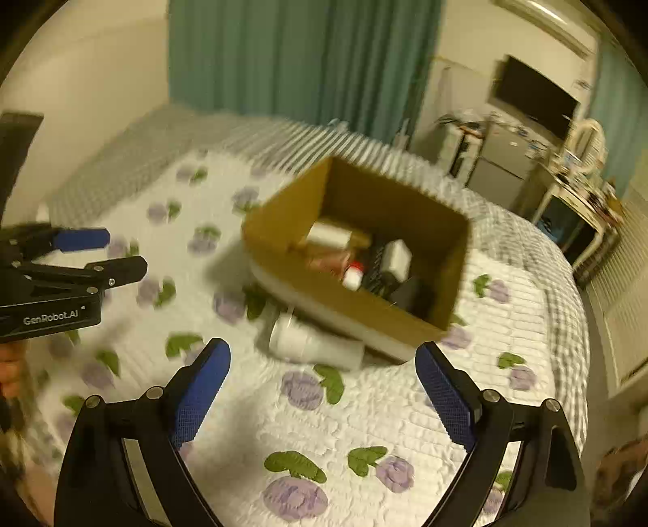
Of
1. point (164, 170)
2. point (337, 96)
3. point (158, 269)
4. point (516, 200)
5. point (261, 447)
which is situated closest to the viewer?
point (261, 447)

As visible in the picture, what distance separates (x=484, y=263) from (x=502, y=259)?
67 mm

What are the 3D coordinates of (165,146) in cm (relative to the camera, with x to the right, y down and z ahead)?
(-40.1, -31.8, 48.1)

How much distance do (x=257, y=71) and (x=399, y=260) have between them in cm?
154.5

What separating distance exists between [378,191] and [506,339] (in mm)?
285

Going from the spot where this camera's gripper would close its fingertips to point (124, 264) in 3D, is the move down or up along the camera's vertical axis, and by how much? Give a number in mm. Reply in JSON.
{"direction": "up", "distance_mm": 42}

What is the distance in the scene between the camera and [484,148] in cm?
134.2

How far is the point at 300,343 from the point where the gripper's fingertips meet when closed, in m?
0.13

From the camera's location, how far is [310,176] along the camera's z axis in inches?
12.14

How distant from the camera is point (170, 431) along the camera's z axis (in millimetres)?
54

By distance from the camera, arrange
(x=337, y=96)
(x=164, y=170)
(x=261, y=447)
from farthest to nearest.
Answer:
(x=337, y=96) > (x=164, y=170) > (x=261, y=447)

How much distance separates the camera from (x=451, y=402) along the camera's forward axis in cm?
7.3

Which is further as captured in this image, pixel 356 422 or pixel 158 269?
pixel 158 269

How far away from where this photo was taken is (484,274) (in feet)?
1.14

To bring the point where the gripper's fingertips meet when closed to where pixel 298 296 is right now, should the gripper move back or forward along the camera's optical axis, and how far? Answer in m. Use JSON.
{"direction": "forward", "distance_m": 0.128}

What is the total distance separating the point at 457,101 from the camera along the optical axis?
1476 mm

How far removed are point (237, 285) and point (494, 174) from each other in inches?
76.59

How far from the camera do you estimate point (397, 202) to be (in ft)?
1.09

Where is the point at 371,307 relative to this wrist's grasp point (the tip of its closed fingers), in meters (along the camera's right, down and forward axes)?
(0.039, -0.006, 0.080)

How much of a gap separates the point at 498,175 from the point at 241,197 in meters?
1.88

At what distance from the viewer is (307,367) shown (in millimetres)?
263

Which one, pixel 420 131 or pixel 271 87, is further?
pixel 420 131

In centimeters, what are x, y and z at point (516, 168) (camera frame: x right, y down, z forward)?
(143.5, -77.2, 132.9)

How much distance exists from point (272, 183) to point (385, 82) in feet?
6.61

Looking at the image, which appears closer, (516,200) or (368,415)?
(368,415)

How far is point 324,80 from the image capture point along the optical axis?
180.8 cm

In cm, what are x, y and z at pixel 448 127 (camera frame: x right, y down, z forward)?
(88.1, -102.2, 138.4)
